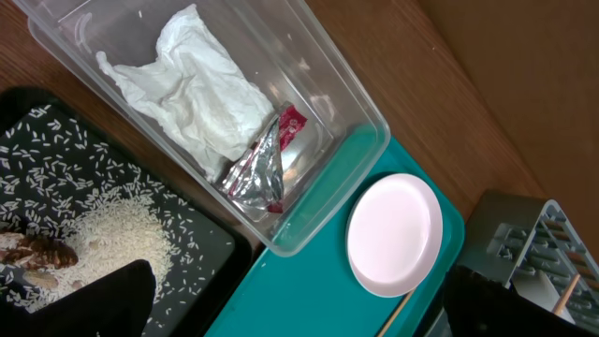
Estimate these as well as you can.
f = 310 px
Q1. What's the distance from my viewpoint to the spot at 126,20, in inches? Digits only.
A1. 12.3

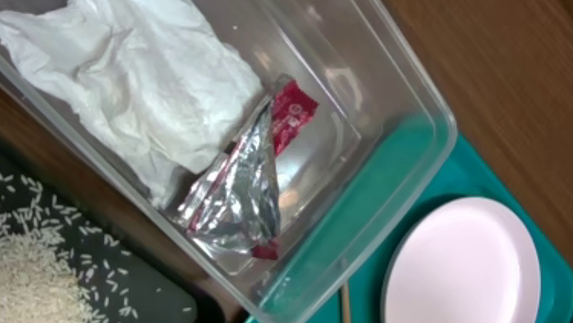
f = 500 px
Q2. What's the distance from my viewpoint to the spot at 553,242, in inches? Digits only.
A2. 20.4

